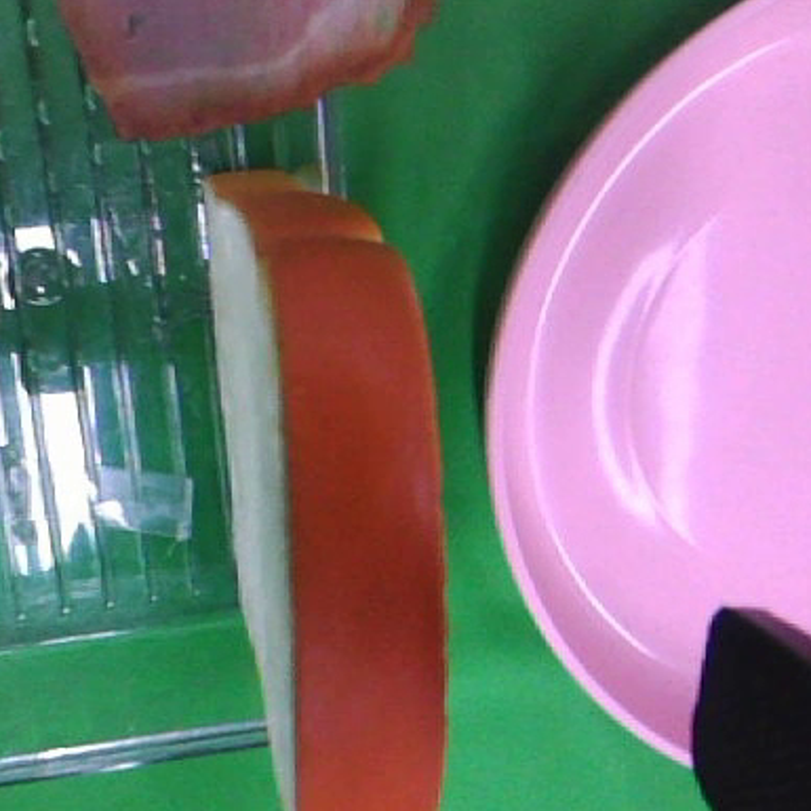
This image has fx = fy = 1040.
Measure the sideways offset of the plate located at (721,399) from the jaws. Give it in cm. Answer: Close to 11.3 cm to the right.
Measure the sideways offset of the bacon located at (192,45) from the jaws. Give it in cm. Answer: Close to 1.7 cm to the left.
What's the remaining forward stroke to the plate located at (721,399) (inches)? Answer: 5.7 in forward.
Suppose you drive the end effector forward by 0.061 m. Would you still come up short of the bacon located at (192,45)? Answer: yes
